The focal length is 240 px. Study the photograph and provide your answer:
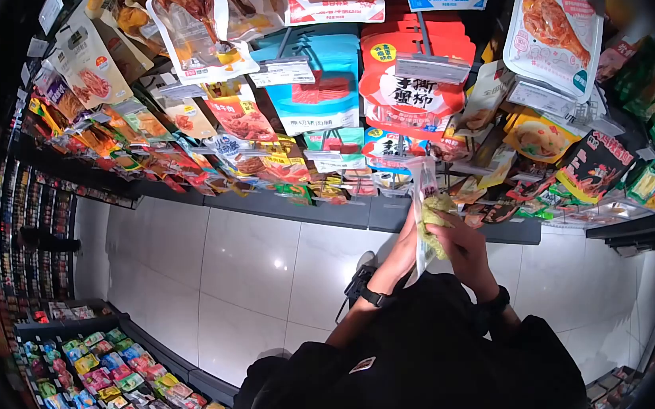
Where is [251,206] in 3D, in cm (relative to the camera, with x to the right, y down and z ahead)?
(-49.8, 1.2, 155.5)

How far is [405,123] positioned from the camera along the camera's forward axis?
0.46m

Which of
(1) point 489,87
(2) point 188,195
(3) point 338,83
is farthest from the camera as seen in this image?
(2) point 188,195

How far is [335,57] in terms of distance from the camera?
0.34m

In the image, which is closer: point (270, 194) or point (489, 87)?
point (489, 87)

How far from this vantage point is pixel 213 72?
0.26 metres

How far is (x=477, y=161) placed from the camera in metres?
0.69

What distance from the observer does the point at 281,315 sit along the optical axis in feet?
5.20

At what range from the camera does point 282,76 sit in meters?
0.27

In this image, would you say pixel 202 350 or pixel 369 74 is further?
pixel 202 350

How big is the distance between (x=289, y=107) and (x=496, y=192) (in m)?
0.85

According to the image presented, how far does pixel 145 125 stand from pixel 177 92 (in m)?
0.38

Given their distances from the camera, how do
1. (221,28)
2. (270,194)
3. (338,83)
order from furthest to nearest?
1. (270,194)
2. (338,83)
3. (221,28)

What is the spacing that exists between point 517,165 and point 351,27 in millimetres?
679

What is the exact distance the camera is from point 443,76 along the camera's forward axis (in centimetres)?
22.9

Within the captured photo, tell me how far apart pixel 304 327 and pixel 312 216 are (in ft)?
2.59

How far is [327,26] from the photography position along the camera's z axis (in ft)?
1.01

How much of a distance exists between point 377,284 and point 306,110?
35.6 centimetres

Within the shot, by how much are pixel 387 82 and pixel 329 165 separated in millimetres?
448

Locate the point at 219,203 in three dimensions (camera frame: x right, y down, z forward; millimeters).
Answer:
(-783, -3, 1648)

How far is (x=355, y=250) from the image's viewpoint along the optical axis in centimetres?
160.5

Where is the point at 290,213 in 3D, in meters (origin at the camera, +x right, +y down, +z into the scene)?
(-0.230, 0.054, 1.495)
